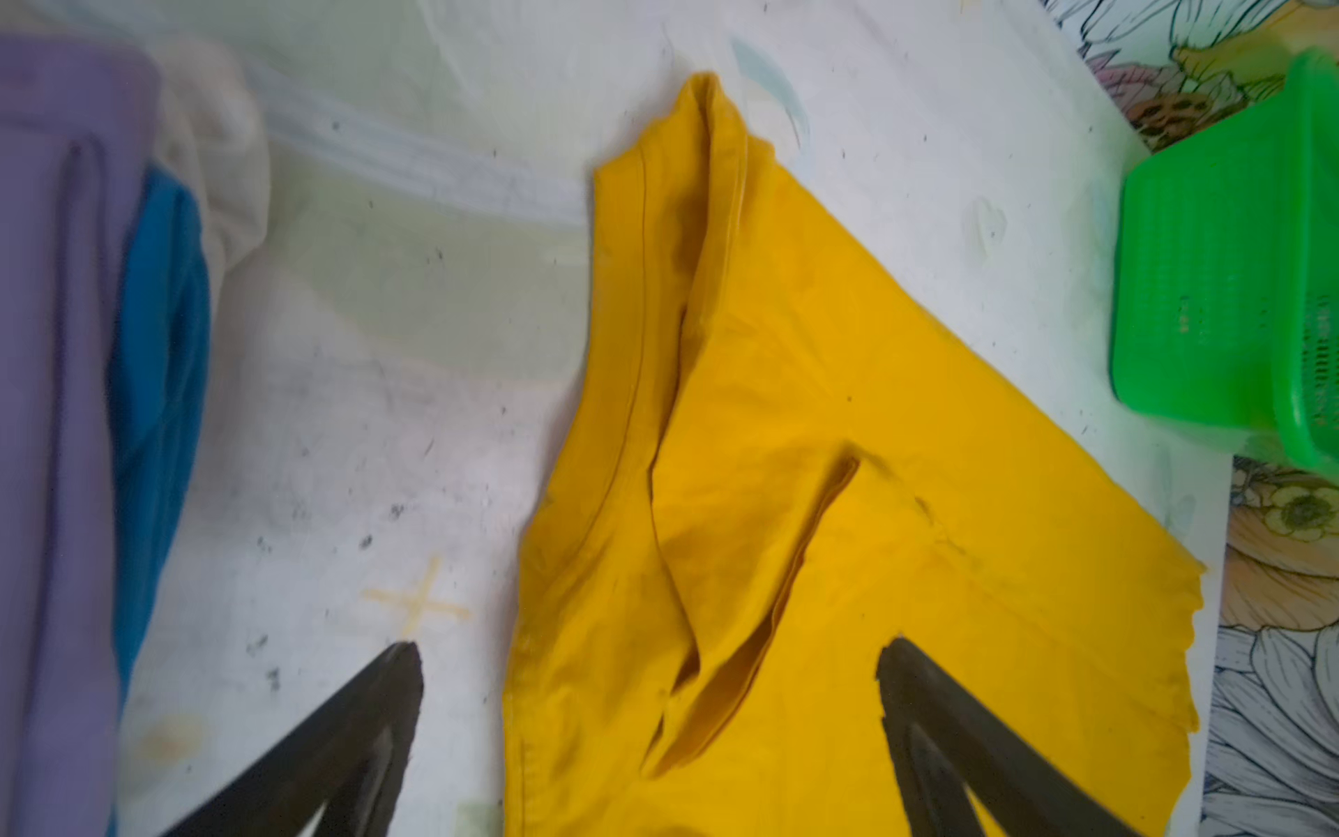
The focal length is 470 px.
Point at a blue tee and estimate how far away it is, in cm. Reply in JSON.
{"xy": [155, 347], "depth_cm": 9.6}
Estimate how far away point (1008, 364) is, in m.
0.315
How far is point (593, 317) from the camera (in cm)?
17.9
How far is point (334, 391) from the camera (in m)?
0.143
